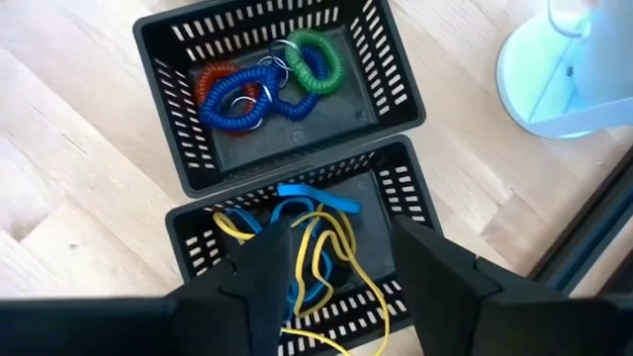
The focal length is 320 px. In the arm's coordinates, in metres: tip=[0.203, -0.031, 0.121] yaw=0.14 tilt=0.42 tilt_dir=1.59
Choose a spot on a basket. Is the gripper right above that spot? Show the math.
Basket: at (397, 183)
Going straight down, the gripper lands at: (322, 212)
Error right in the picture: about 0.052 m
Error up in the picture: about 0.020 m
Picture right, in the arm's axes = (cos(yaw), sin(yaw)) = (cos(0.14), sin(0.14)) = (0.990, 0.140)
Picture up, in the arm's axes = (-sin(yaw), cos(yaw)) = (-0.140, 0.990)
Move = error right * picture right + error up * picture up = 0.052 * (0.990, 0.140) + 0.020 * (-0.140, 0.990) = (0.049, 0.027) m
Target = tip + move = (0.203, -0.031) + (0.049, 0.027) = (0.252, -0.004) m
Distance to move = sqrt(0.049^2 + 0.027^2) = 0.056 m
Lined up (within 0.02 m)? 0.056 >= 0.02, so no
